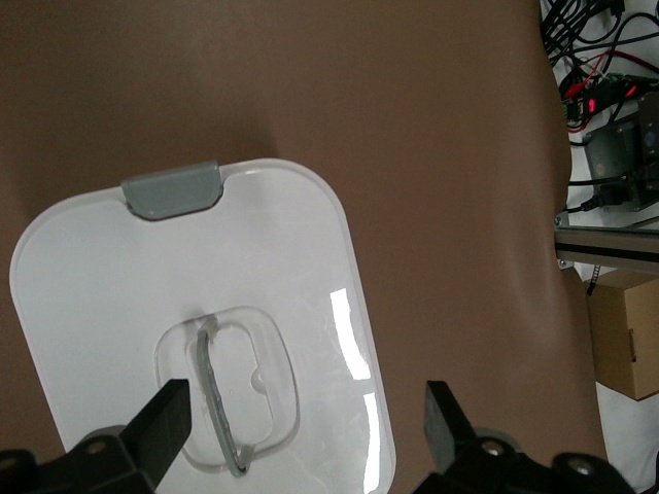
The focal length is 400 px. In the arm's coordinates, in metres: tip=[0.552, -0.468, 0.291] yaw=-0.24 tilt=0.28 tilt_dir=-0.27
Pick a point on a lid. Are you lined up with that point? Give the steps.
Lid: at (234, 297)
Where the gripper would land: (266, 316)
Error right in the picture ≈ -0.023 m
Error up in the picture ≈ 0.016 m
Picture right, in the arm's axes = (cos(yaw), sin(yaw)) = (cos(-0.24), sin(-0.24)) = (0.971, -0.238)
Picture up, in the arm's axes = (-sin(yaw), cos(yaw)) = (0.238, 0.971)
Move = error right · picture right + error up · picture up = -0.023 · (0.971, -0.238) + 0.016 · (0.238, 0.971) = (-0.019, 0.021) m
New position = tip + move = (0.552, -0.468) + (-0.019, 0.021) = (0.533, -0.447) m
Distance to move = √((-0.019)² + 0.021²) = 0.028 m
Lined up (within 0.02 m)? 0.028 ≥ 0.02, so no
